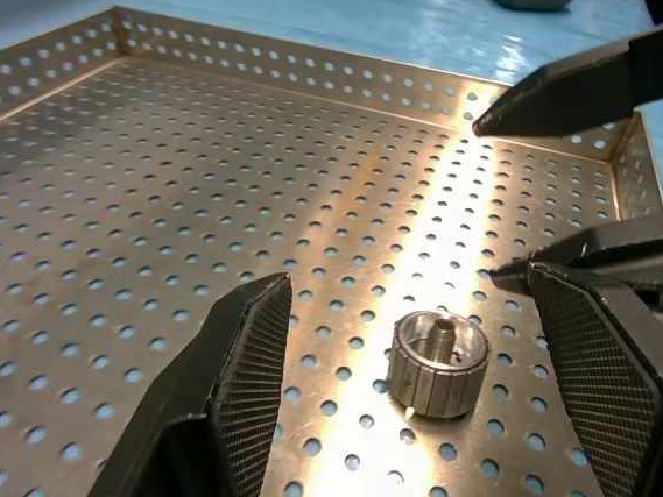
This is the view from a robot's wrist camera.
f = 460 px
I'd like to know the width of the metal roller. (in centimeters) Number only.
3.4
